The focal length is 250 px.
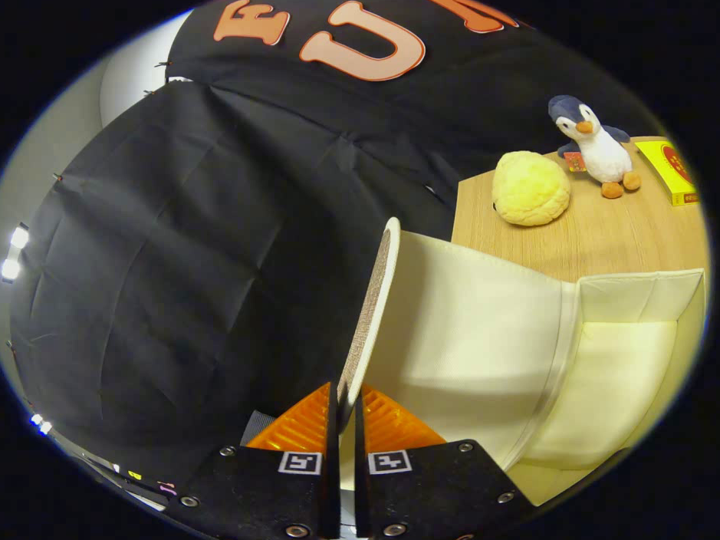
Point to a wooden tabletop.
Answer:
(581, 234)

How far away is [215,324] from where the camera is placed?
65.9 centimetres

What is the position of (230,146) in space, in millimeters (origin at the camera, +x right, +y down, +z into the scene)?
(-426, -489, 670)

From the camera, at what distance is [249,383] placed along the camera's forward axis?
701 millimetres

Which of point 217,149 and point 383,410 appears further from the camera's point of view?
point 217,149

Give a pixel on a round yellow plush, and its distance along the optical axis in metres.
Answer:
[530,188], 0.341 metres

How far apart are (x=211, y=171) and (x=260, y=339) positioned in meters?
0.65

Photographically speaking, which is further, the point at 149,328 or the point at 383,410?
the point at 149,328

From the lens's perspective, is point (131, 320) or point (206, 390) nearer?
point (131, 320)

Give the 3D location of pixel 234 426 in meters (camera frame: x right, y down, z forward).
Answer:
(-0.443, 0.639, 0.648)

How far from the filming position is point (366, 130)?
2.486 ft

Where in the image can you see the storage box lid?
[458,326]

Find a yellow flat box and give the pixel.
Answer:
[672, 171]

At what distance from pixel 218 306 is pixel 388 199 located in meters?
0.70

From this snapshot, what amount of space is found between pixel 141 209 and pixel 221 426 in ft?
2.92

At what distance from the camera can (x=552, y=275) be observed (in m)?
0.35

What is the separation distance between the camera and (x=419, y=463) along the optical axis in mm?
57

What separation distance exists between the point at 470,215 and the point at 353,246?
1.419 feet

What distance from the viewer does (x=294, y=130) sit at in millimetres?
726

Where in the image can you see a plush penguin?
(600, 149)

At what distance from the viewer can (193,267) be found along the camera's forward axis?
2.079 ft

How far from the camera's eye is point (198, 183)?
634mm

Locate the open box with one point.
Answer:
(635, 364)
